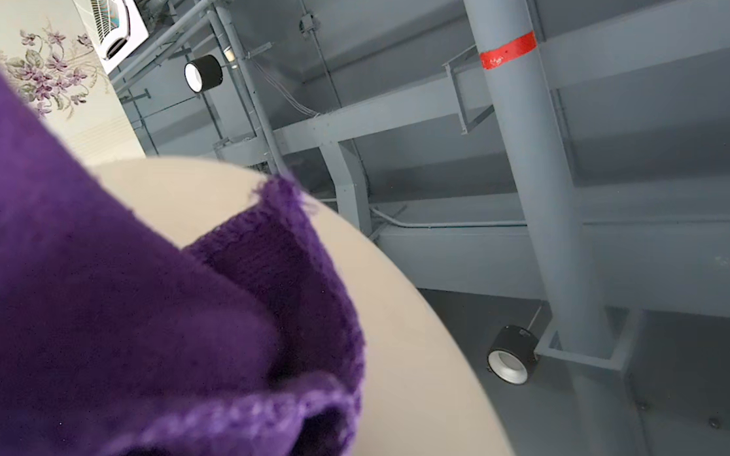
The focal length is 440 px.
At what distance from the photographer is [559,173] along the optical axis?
1.581 meters

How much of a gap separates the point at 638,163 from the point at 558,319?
0.897 m

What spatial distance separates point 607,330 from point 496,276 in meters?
0.529

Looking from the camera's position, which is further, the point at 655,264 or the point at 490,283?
the point at 490,283

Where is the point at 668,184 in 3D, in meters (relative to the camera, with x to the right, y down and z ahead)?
(1.245, -0.185, 2.084)

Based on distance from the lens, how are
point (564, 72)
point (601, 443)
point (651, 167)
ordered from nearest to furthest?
point (564, 72)
point (601, 443)
point (651, 167)

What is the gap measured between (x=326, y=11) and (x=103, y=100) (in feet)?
7.990

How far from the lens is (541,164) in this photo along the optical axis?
5.125 ft

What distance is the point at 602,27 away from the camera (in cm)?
161.2

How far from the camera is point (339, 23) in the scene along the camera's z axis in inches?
108.48

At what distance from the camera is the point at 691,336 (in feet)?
8.048

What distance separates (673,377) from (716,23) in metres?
1.794

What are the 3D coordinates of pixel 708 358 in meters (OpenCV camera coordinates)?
(1.590, 0.565, 2.456)

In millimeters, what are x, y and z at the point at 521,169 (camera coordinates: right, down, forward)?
(512, -194, 1597)

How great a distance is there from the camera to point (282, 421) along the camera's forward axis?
0.068 m

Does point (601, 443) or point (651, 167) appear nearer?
point (601, 443)

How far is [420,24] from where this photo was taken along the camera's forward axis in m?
2.463

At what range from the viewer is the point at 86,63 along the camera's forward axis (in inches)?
23.68

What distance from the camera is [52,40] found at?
564 mm

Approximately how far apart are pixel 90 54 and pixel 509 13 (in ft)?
4.028

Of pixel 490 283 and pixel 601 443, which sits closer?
pixel 601 443

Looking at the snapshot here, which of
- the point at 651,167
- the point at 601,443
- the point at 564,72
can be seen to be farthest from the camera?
the point at 651,167
